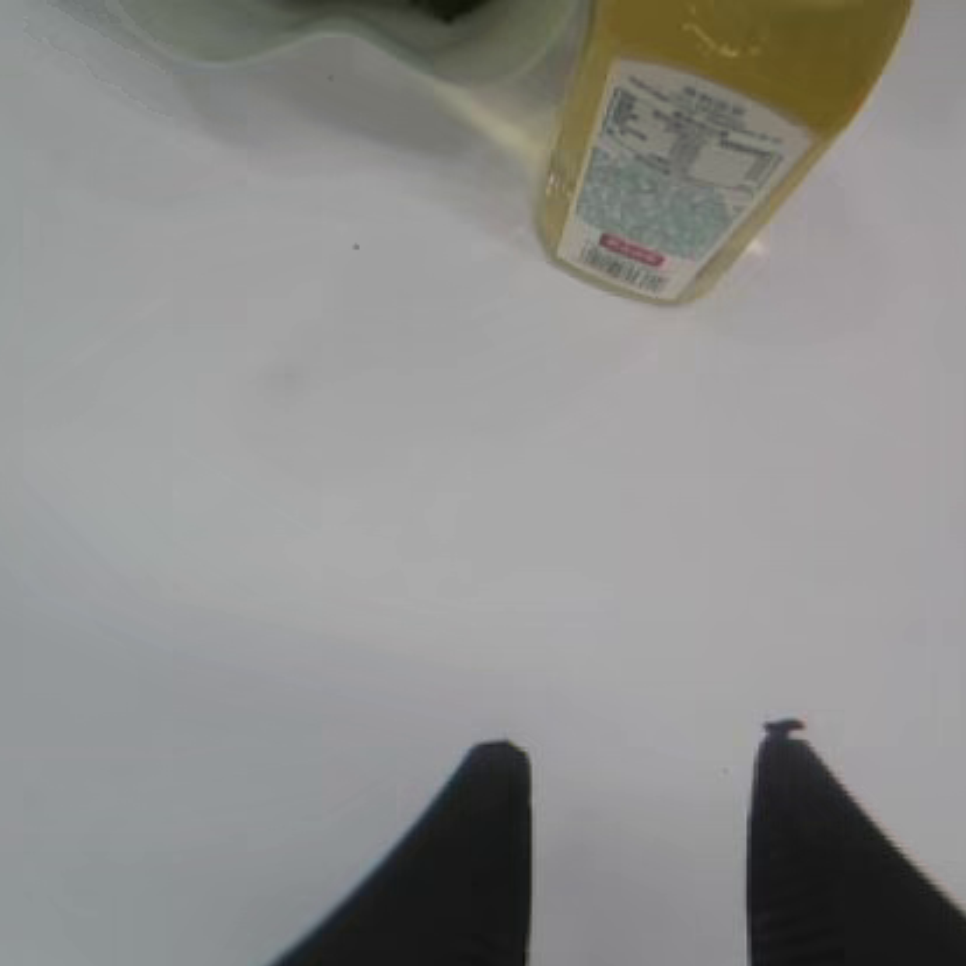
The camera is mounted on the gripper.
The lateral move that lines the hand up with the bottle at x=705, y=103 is 1.3 centimetres to the right.
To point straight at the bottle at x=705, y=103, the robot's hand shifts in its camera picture up.
